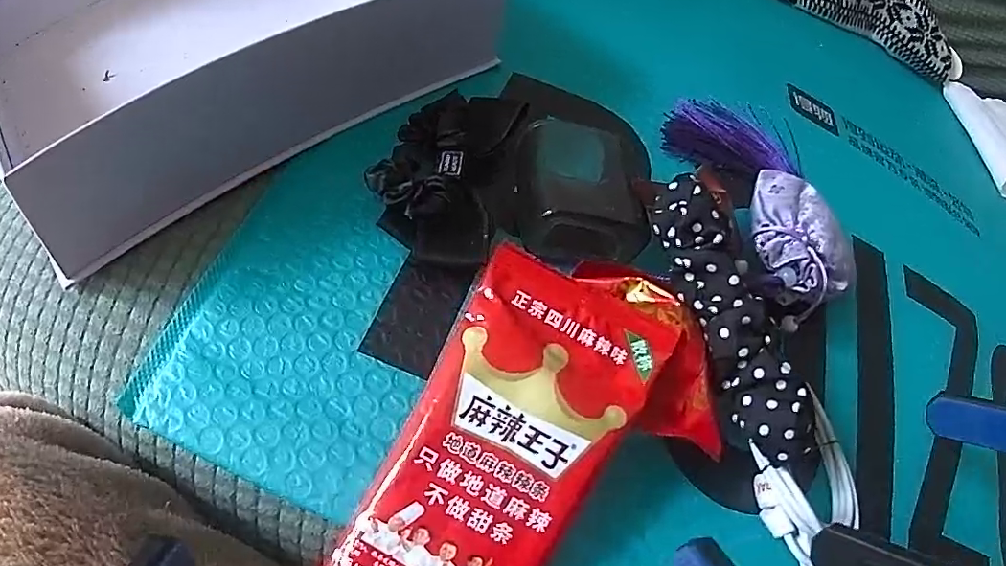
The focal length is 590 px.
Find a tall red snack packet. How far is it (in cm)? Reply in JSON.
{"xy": [546, 371], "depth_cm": 21.4}
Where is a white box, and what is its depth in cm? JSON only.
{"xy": [179, 11], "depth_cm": 35.9}
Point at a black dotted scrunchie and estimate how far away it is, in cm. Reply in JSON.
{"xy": [765, 396], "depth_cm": 21.6}
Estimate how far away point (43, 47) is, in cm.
33.2
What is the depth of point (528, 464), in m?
0.210
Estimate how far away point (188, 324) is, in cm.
26.0
